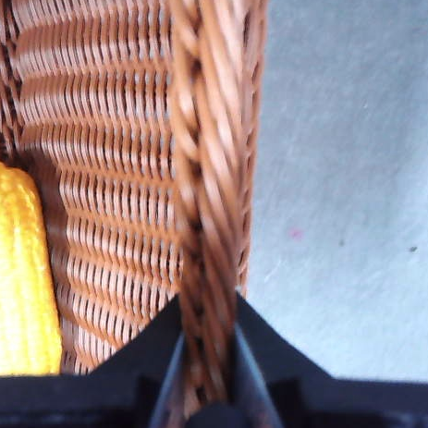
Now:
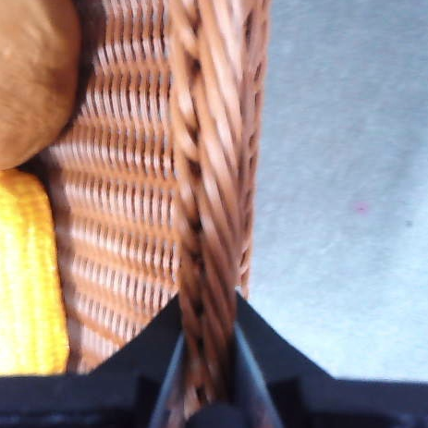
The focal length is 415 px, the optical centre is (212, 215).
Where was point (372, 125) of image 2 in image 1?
[295, 155]
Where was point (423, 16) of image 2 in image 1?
[327, 50]
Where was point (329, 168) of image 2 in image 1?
[261, 199]
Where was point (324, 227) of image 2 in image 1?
[264, 256]
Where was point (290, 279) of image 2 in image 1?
hidden
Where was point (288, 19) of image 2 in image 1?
hidden
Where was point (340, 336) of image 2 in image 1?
hidden
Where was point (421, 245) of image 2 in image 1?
[356, 263]
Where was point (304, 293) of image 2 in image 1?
hidden
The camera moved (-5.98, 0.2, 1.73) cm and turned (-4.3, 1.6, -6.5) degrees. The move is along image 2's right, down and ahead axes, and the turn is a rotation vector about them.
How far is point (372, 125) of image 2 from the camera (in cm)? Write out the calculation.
Same point in image 1: (295, 155)
Lens distortion: small
Corrected for the turn = (295, 155) rotated by (4.3, -1.6, 6.5) degrees = (292, 133)
Disparity in x = 292 - 372 = -80 px
Pixels from centre = 292 - 212 = 80 px
Depth = (focal length * move right - pixels from centre * move ahead) / disparity = (415 * (-5.98) - 80 * 1.73) / (-80) = (-2481.7 - 138.4) / (-80) = -2620.1 / (-80) = 32.8 cm
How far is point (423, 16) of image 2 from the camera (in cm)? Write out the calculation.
Same point in image 1: (327, 50)
Lens distortion: small
Corrected for the turn = (327, 50) rotated by (4.3, -1.6, 6.5) degrees = (338, 28)
Disparity in x = 338 - 423 = -85 px
Pixels from centre = 338 - 212 = 126 px
Depth = (focal length * move right - pixels from centre * move ahead) / disparity = (415 * (-5.98) - 126 * 1.73) / (-85) = (-2481.7 - 217.98) / (-85) = -2699.68 / (-85) = 31.8 cm
